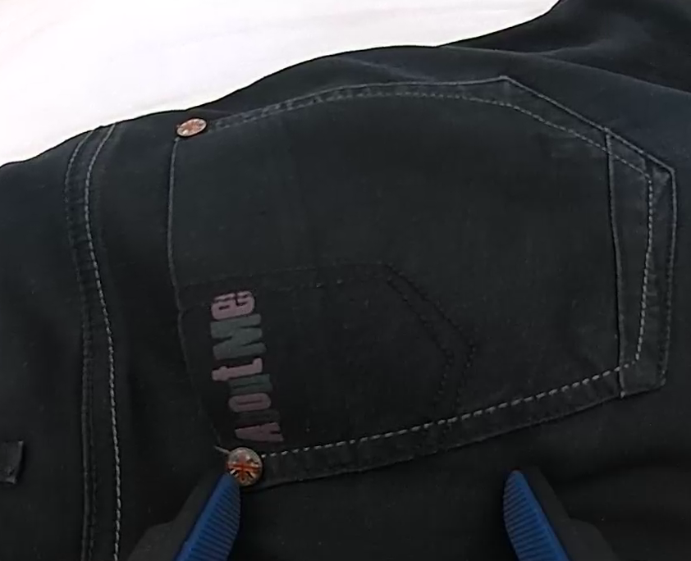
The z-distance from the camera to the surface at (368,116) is 133mm.
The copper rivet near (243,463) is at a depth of 106mm.
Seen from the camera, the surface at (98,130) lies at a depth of 148mm.
